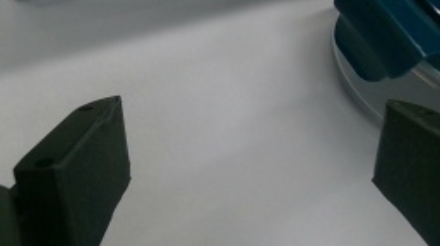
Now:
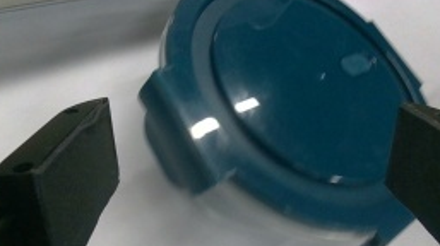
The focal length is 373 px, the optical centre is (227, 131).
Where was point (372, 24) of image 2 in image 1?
out of view
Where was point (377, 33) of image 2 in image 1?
out of view
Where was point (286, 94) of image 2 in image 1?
out of view
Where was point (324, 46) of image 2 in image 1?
out of view
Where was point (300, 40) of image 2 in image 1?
out of view
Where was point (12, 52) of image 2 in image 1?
out of view
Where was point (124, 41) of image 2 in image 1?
out of view
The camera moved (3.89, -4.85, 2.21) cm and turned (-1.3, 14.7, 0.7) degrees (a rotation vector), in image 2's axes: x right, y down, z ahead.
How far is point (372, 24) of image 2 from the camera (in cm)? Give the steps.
Match in image 1: out of view, so can't triangulate
Estimated depth ~ 21.9 cm
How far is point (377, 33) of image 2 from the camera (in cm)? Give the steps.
Match in image 1: out of view, so can't triangulate
Estimated depth ~ 21.7 cm
